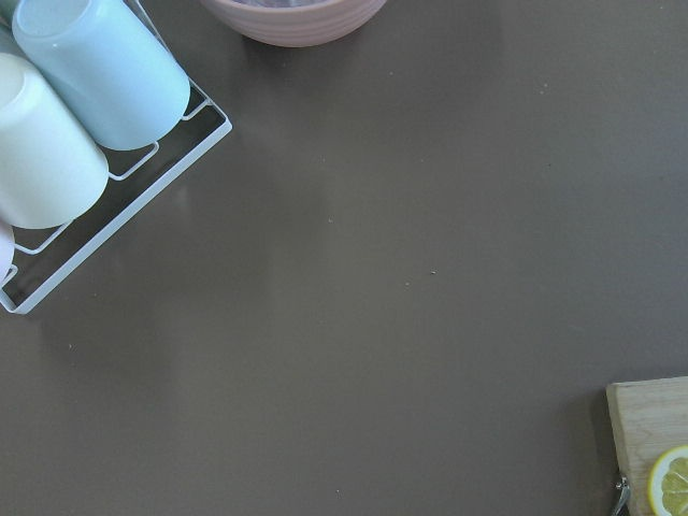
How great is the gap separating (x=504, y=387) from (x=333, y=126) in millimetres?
273

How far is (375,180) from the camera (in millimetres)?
450

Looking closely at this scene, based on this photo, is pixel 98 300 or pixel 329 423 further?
pixel 98 300

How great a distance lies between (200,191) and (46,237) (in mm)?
146

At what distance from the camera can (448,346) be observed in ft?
1.36

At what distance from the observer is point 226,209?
0.46 metres

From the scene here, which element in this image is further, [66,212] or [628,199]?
[628,199]

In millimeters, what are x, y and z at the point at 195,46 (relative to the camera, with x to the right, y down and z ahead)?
(-147, -210, 491)

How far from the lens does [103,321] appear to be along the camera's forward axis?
0.44 m

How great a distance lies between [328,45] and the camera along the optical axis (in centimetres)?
48.1

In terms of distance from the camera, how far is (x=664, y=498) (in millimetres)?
362

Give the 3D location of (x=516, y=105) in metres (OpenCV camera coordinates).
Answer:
(0.156, -0.141, 0.453)

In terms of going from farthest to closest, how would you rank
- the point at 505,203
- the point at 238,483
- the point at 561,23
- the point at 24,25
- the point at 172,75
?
the point at 561,23 > the point at 505,203 > the point at 238,483 > the point at 172,75 > the point at 24,25

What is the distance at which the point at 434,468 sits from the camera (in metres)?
0.40

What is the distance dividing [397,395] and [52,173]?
0.985 ft

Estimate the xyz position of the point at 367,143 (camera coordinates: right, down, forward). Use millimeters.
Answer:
(21, -108, 458)

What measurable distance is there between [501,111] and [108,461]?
0.46 meters

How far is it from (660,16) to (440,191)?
0.27 m

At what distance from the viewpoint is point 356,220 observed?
0.44 metres

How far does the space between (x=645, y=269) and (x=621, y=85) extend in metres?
0.17

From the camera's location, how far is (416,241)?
17.14 inches

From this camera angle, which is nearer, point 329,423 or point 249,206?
point 329,423

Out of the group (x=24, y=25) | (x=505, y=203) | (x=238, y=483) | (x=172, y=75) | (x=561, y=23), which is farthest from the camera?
(x=561, y=23)
